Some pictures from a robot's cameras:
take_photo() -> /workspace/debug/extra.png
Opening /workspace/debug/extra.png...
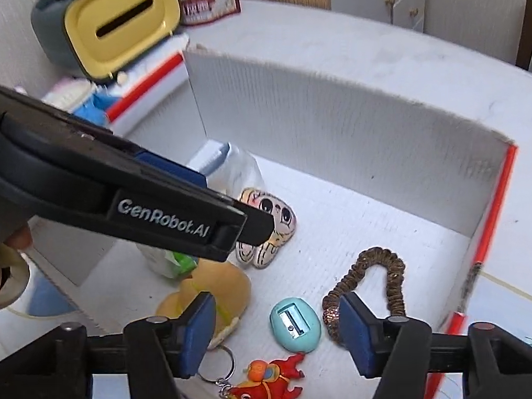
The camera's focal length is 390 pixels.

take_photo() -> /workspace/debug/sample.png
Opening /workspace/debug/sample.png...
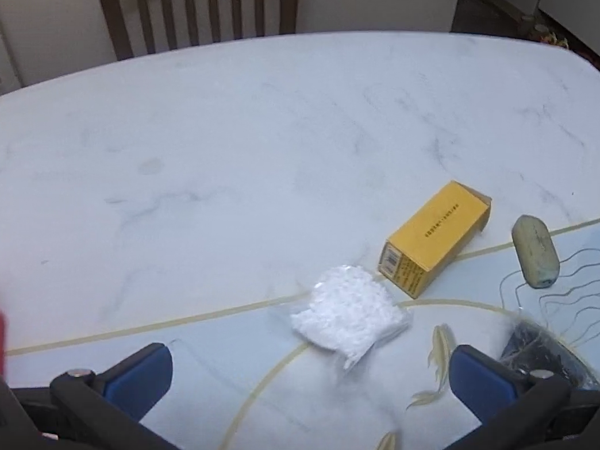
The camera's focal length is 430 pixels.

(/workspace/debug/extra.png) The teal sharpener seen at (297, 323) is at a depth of 0.25 m.
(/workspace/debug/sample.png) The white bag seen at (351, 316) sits 0.22 m from the camera.
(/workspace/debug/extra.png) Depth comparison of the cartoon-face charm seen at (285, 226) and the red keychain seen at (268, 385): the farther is the cartoon-face charm.
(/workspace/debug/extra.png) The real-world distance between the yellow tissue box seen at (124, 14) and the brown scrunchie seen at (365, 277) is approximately 0.45 m.
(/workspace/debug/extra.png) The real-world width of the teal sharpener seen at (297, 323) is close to 0.03 m.
